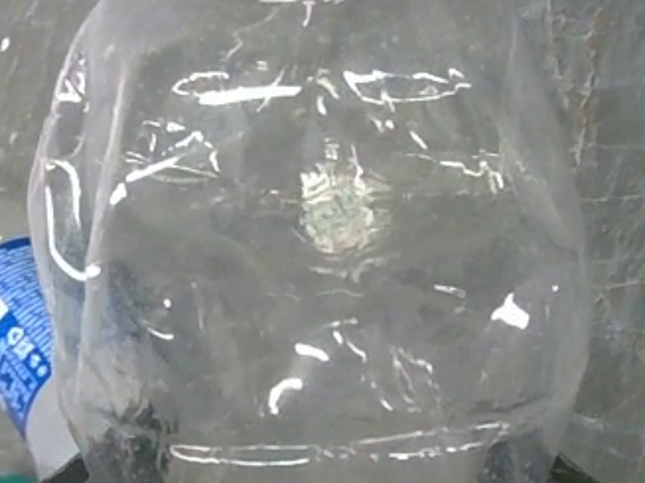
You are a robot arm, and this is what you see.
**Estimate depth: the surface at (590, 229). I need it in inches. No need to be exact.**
10 inches

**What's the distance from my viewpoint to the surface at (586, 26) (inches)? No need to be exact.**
10 inches

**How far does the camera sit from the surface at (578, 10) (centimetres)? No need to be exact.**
26 centimetres

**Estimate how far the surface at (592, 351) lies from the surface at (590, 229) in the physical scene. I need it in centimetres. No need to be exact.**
3 centimetres

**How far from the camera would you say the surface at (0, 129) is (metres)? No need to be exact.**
0.46 metres

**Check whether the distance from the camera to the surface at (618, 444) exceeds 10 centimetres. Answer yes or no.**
yes

